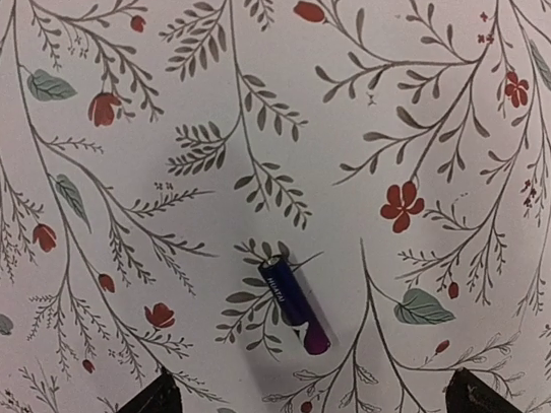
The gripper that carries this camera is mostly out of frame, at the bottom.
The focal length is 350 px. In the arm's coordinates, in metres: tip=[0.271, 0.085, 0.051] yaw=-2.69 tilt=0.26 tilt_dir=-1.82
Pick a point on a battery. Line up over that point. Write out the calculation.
Battery: at (277, 271)
Going straight down, the gripper lands at: (297, 335)
Offset right in the picture ≈ -0.006 m
Offset up in the picture ≈ 0.026 m
Picture right, in the arm's axes = (cos(yaw), sin(yaw)) = (cos(-2.69), sin(-2.69)) = (-0.900, -0.436)
Picture up, in the arm's axes = (-sin(yaw), cos(yaw)) = (0.436, -0.900)
Move = offset right × picture right + offset up × picture up = -0.006 × (-0.900, -0.436) + 0.026 × (0.436, -0.900) = (0.017, -0.021) m
Target = tip + move = (0.271, 0.085) + (0.017, -0.021) = (0.288, 0.064) m
Length of the move = √(0.017² + (-0.021)²) = 0.027 m
Lined up before the move (within 0.02 m)? 0.027 ≥ 0.02, so no
